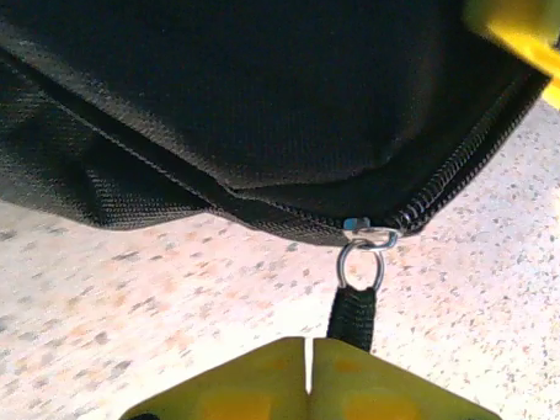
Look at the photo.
> In the actual world, the zip seen at <469, 160> is how far from the spot at <261, 177>? Report lengths in inches.
About 2.0 inches.
> what depth is the zip seen at <469, 160> at
Report lengths in inches.
About 4.5 inches.
> Estimate depth: the spot at <309, 62>. Report lengths in inches.
About 4.8 inches.
> Checking: how far is the spot at <302, 51> from my camera right now? Report lengths in inches.
About 4.8 inches.
> Which is the more faraway one, the spot at <180, 416> or the spot at <256, 269>?
The spot at <256, 269>.
> Is the distance from the camera to the spot at <507, 312> smaller than the distance from the camera to the spot at <261, 177>? (yes/no)
No.
